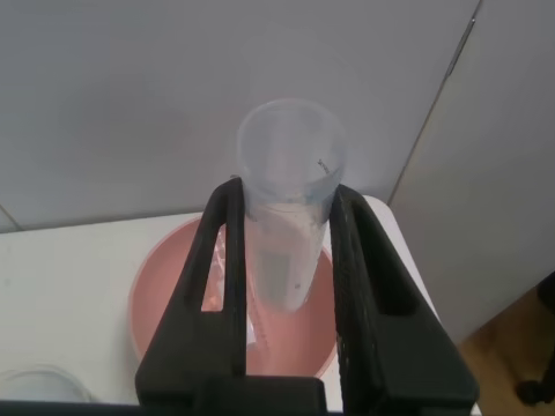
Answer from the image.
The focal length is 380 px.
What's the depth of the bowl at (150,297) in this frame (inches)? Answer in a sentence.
The distance between the lens and the bowl at (150,297) is 10.5 inches.
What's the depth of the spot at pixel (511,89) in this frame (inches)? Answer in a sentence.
The distance between the lens and the spot at pixel (511,89) is 13.0 inches.
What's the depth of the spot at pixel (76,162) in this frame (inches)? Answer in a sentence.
The distance between the lens and the spot at pixel (76,162) is 12.3 inches.
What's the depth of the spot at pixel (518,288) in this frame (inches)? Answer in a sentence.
The distance between the lens and the spot at pixel (518,288) is 29.4 inches.
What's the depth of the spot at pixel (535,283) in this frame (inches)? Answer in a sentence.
The distance between the lens and the spot at pixel (535,283) is 29.1 inches.
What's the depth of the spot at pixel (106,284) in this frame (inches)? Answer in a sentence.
The distance between the lens and the spot at pixel (106,284) is 13.1 inches.
